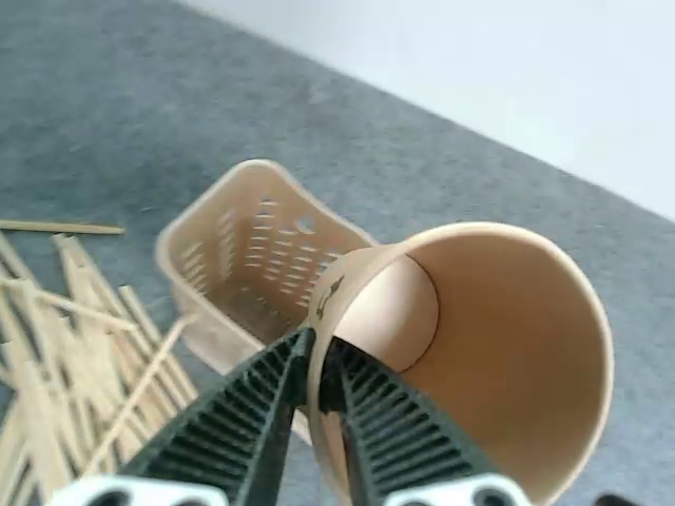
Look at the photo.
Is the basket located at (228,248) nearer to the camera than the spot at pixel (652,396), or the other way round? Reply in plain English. the basket located at (228,248)
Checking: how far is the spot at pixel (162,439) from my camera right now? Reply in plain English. Somewhere near 8.5 centimetres.
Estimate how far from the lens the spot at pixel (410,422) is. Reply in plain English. Somewhere near 9.2 centimetres.
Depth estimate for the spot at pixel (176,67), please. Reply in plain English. It's roughly 43.0 centimetres from the lens.
